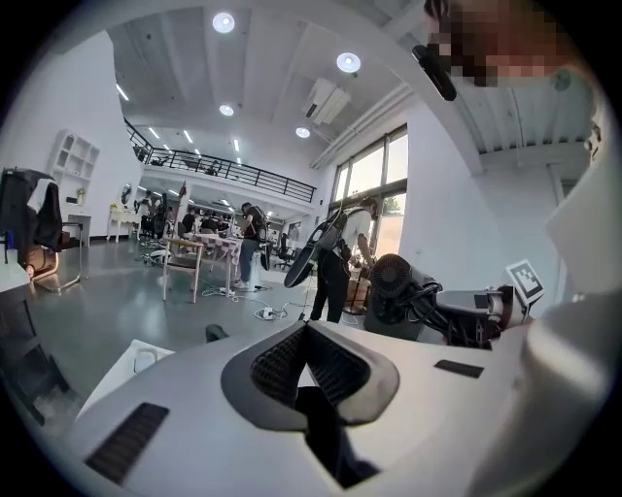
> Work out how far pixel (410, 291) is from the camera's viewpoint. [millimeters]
It's roughly 205mm from the lens.
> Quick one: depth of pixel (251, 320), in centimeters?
The depth is 142.2cm.
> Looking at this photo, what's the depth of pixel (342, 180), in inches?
210.5in, roughly.
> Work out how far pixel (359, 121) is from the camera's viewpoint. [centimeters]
The camera is 340.0cm from pixel (359, 121).
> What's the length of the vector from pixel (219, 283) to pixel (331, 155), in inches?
Around 232.6in, point to point.
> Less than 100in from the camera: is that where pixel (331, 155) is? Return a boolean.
false
